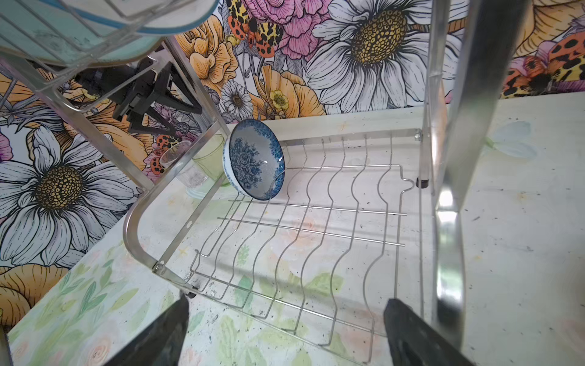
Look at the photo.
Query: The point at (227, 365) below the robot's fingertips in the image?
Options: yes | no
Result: yes
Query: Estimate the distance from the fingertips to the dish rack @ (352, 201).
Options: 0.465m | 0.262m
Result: 0.262m
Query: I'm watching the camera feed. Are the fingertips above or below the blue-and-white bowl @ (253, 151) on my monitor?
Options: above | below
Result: below
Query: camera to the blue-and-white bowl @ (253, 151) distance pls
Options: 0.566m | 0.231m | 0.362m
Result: 0.362m
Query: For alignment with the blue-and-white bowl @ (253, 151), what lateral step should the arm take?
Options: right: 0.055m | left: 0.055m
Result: left: 0.055m
